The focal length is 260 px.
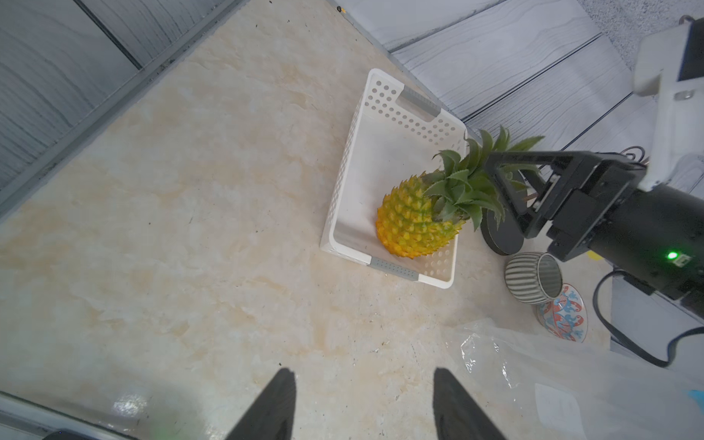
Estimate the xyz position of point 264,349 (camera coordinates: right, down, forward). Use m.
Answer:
(-0.114, 0.160, 0.328)

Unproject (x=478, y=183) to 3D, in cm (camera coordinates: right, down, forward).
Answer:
(12.6, -3.2, 25.1)

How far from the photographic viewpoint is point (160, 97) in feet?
1.15

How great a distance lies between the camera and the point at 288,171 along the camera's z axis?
1.316 ft

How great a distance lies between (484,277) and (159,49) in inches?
26.18

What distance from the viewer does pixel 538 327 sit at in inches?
21.64

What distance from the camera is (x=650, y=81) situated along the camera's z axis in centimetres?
15.3

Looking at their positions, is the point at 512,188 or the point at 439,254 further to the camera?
the point at 439,254

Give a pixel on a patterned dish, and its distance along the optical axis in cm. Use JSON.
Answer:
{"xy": [563, 314], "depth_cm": 51.9}

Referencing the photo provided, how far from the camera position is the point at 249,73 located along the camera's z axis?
413mm

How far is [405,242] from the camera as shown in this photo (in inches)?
14.63

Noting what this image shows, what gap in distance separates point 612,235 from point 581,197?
0.125 feet

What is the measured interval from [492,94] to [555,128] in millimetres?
157

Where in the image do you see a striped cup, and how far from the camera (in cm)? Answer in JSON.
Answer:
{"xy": [533, 278], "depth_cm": 47.9}

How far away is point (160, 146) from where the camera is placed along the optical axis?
0.34m

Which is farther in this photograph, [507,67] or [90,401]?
[507,67]

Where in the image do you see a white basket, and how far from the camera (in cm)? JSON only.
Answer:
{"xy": [350, 148], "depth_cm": 36.4}

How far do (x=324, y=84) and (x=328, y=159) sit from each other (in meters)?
0.14

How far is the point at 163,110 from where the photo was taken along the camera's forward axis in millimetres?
349

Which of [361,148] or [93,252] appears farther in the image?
[361,148]

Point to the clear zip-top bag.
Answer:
[555, 384]
